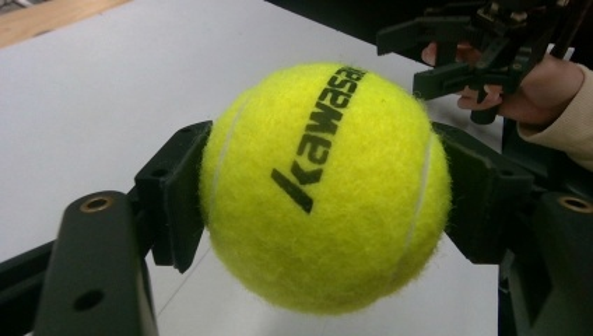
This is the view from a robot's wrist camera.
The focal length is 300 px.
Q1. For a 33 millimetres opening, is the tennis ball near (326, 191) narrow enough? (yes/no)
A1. No

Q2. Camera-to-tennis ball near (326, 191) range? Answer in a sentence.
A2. The tennis ball near (326, 191) is at a depth of 67 millimetres.

